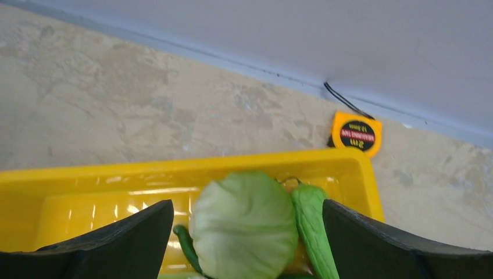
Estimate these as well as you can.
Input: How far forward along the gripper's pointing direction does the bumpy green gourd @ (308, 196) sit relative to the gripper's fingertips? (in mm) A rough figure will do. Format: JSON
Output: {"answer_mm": 61}
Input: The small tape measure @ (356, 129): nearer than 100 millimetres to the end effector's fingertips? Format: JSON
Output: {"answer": false}
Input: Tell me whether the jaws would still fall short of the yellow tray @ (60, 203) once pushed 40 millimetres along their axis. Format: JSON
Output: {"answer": true}
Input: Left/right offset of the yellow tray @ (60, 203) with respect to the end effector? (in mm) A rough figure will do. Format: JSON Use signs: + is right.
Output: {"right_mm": -217}
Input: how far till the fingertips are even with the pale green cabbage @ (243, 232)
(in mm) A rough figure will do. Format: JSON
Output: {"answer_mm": 11}
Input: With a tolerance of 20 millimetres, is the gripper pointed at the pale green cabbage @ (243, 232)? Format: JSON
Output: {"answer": false}
